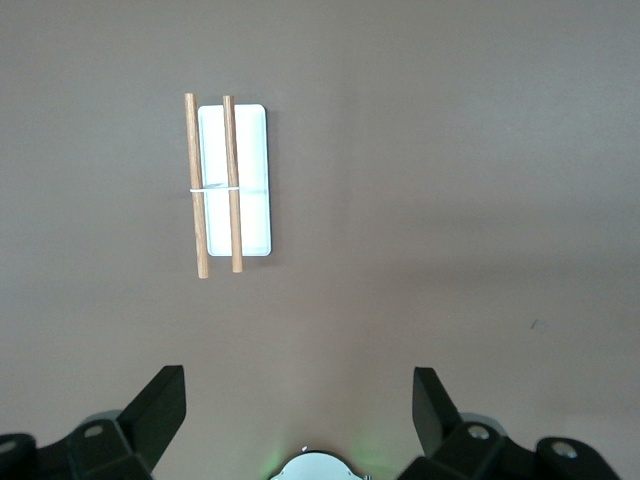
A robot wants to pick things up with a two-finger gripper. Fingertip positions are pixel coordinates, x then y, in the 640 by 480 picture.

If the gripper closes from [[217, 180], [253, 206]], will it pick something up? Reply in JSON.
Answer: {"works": true}

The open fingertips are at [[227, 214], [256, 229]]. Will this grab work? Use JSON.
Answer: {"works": false, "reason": "off_balance"}

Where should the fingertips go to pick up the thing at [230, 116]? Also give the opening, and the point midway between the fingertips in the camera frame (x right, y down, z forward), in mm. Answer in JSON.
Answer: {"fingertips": [[211, 185], [255, 189]], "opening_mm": 65, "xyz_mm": [-129, -82, 560]}

